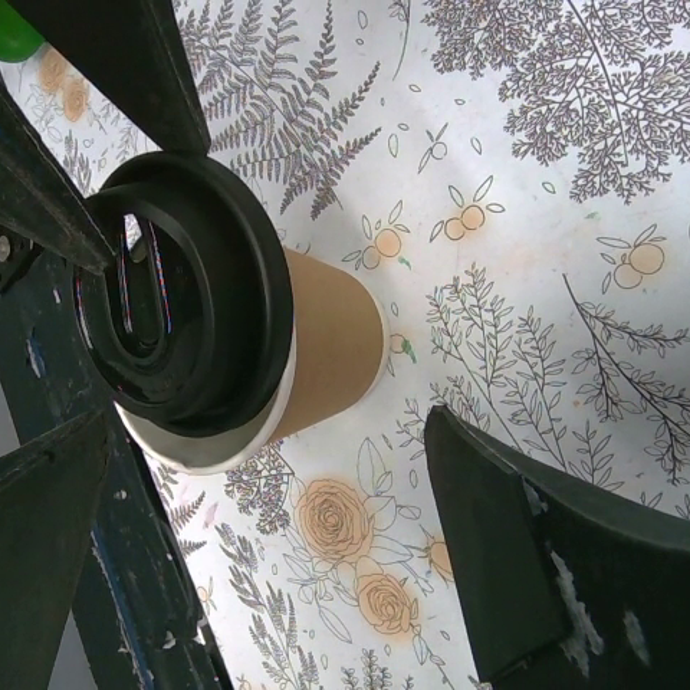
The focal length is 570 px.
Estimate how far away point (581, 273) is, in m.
0.20
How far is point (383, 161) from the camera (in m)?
0.24
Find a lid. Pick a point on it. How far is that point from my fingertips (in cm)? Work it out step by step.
Where the fingertips would meet: at (266, 424), depth: about 14.9 cm
Lid: at (187, 322), depth: about 15.5 cm
Ahead = object depth - fingertip depth = 15.5 - 14.9 = 0.6 cm
Right of the fingertips: about -2.2 cm
Down from the fingertips: about -2.7 cm
Total distance = sqrt(ahead^2 + right^2 + down^2) = sqrt(0.6^2 + (-2.2)^2 + (-2.7)^2) = 3.5 cm
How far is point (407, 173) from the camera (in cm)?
23.5
